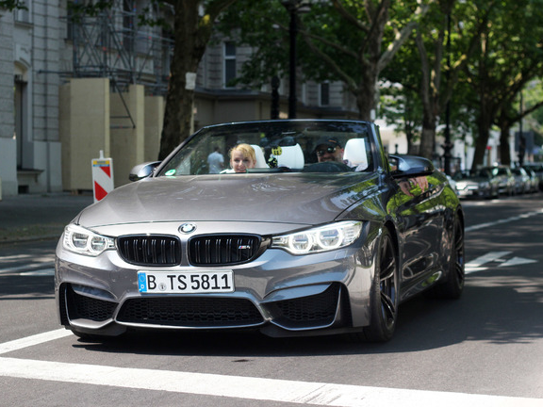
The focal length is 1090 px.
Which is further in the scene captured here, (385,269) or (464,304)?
(464,304)

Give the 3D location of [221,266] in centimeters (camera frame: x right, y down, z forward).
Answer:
(-28, 35, 606)

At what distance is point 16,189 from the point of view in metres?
31.0

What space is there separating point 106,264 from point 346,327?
1430mm

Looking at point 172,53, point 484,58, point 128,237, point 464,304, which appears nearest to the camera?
point 128,237

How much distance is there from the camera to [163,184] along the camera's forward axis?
23.6 feet

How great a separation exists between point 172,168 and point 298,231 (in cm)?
202

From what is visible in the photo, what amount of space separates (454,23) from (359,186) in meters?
42.0

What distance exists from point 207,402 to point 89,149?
29.5 meters

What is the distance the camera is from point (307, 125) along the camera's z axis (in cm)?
801

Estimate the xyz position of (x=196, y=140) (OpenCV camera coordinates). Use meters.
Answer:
(-0.56, -0.47, 8.09)

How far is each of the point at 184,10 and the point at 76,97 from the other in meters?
13.5

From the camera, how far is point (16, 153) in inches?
1258

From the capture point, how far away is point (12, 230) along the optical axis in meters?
17.8

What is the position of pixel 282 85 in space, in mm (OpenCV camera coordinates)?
(513, -5603, 51630)

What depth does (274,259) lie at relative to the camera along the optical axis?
19.9ft

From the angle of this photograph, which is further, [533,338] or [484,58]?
[484,58]

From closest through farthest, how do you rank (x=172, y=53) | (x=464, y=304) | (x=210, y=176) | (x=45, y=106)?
(x=210, y=176), (x=464, y=304), (x=45, y=106), (x=172, y=53)

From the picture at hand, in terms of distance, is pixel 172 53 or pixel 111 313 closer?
pixel 111 313

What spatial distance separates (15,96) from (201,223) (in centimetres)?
2764

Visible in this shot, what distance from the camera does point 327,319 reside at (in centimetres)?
625

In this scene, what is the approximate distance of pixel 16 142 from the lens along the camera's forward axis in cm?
3254

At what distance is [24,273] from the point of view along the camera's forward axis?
1165 cm
